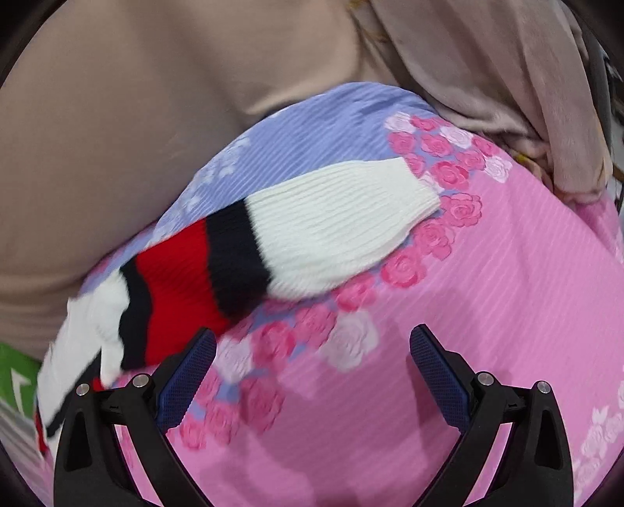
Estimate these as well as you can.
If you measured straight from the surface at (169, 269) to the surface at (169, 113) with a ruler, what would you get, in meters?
The distance is about 0.24 meters.

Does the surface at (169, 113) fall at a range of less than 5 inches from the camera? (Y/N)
N

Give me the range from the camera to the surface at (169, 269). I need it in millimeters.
The surface at (169, 269) sits about 179 millimeters away.

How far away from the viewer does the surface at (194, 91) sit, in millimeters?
It's roughly 247 millimeters from the lens.

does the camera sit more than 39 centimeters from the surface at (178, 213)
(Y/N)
N

